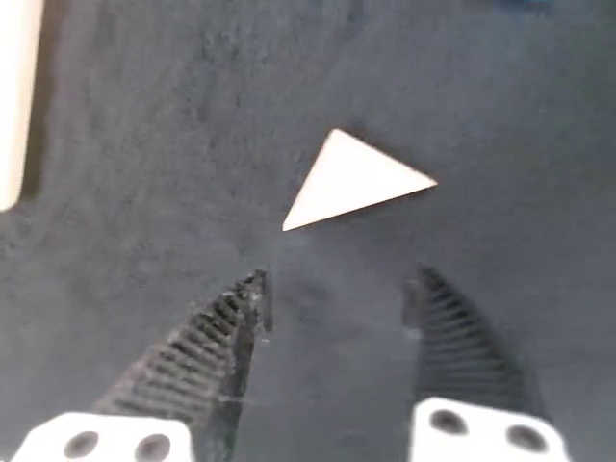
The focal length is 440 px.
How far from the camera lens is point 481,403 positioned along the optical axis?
81 mm

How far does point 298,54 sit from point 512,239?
0.095 metres

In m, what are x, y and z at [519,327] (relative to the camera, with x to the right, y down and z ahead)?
(0.082, 0.039, 0.167)

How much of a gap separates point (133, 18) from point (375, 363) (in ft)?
0.469

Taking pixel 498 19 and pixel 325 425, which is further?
pixel 325 425

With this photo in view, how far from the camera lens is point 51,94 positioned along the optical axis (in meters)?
0.128

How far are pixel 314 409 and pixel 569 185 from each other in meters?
0.126

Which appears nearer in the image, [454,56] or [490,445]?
[490,445]

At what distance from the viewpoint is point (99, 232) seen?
0.473 feet

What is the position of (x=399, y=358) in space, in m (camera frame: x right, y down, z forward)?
(0.038, 0.052, 0.170)

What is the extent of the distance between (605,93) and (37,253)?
18.9 centimetres

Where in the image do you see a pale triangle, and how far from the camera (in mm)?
[353,186], 143 mm

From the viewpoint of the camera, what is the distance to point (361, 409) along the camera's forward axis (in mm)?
179

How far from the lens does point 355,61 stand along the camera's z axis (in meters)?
0.128

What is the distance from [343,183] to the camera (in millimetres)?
142

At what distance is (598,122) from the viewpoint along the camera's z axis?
5.44 inches

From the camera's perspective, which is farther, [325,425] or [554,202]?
[325,425]

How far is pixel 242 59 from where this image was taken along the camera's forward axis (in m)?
0.126
